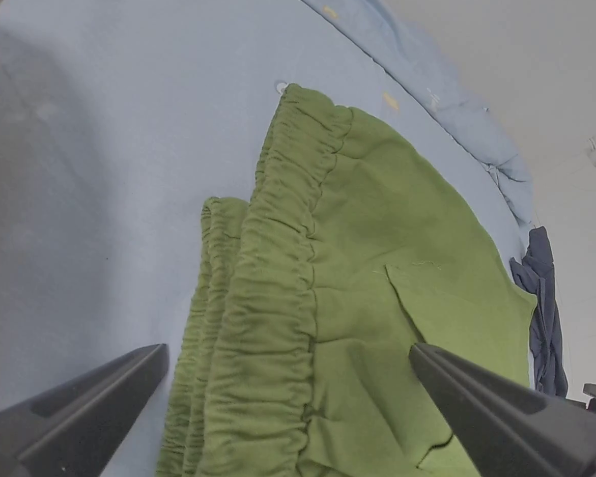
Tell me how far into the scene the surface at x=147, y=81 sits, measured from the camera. About 12 cm.
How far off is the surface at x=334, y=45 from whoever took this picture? About 29 cm.
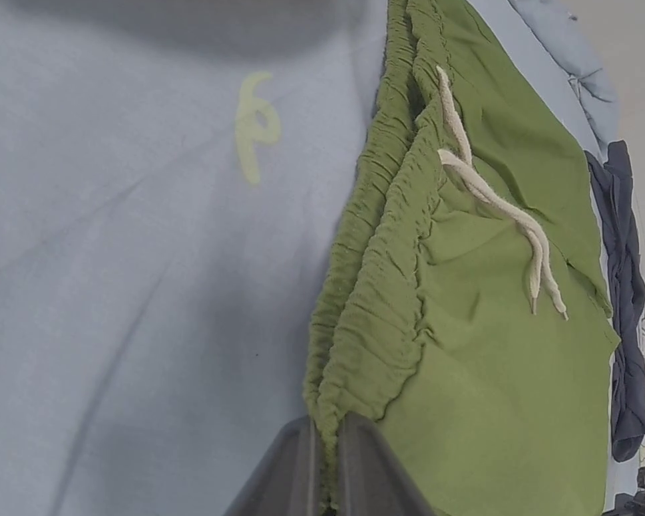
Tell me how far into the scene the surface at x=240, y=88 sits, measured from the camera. About 13 cm.
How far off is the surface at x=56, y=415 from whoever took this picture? About 8 cm.
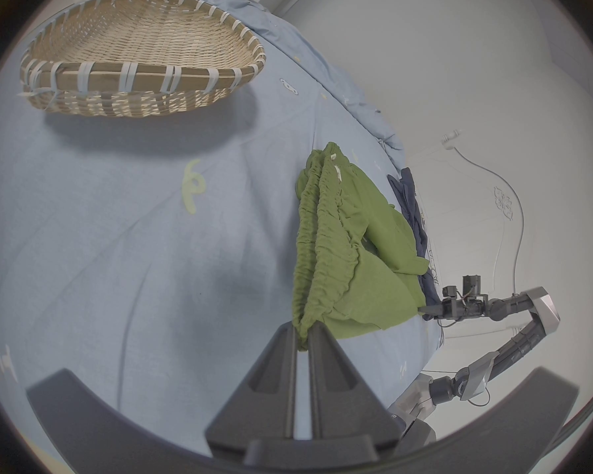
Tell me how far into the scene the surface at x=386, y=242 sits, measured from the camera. About 26 cm.
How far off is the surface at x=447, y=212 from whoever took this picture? About 86 cm.
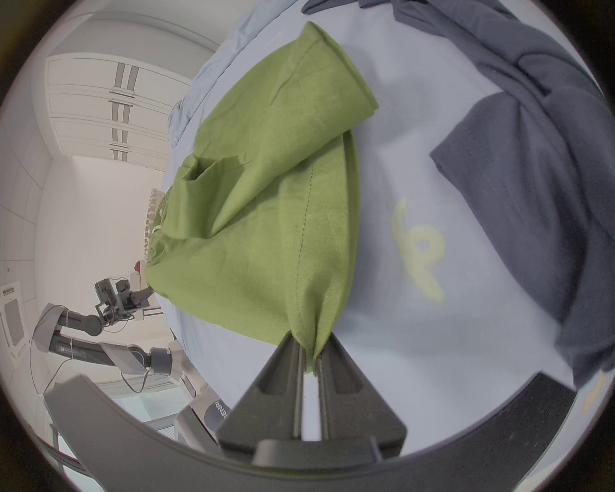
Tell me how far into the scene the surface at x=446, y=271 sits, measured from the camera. About 6 cm.
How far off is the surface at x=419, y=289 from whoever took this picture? About 7 cm.
